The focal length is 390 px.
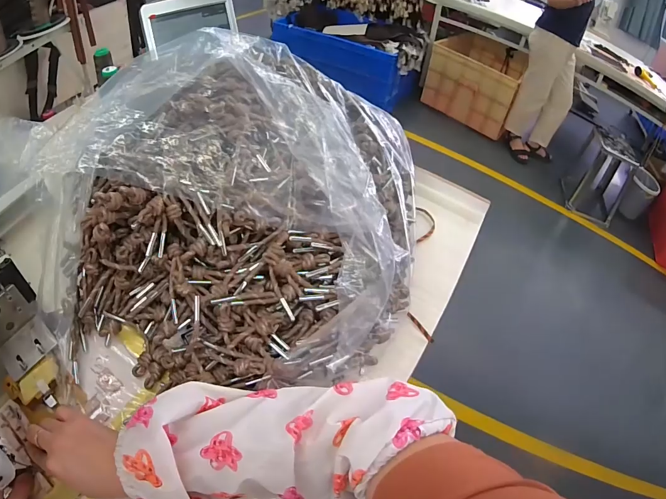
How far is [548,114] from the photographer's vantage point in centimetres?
216.9

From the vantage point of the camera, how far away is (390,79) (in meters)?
2.157

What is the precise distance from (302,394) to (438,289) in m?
0.234

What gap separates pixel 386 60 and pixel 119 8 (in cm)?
159.6

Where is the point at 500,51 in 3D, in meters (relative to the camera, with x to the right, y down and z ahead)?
(1.515, -1.672, 2.833)

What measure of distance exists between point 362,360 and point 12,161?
58.1 centimetres

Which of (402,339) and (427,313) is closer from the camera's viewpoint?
(402,339)

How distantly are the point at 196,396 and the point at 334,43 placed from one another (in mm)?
2238

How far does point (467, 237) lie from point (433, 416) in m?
0.311

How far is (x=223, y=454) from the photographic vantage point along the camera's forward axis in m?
0.246

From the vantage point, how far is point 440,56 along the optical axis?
231.4 centimetres

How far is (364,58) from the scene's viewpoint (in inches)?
83.15

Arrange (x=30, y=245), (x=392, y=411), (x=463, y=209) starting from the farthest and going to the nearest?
(x=463, y=209)
(x=30, y=245)
(x=392, y=411)

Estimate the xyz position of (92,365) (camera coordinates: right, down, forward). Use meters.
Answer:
(-0.243, 0.129, 0.331)

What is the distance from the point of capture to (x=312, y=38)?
2156 mm

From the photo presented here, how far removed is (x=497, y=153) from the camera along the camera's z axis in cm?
250.3

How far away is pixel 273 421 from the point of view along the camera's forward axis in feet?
0.868

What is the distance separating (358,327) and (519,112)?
2.458 metres

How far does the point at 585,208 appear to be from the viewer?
2144 millimetres

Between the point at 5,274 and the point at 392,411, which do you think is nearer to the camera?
the point at 392,411

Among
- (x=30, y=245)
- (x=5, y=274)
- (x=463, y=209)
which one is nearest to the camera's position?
(x=5, y=274)

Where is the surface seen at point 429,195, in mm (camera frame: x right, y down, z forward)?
(142, -76, 549)
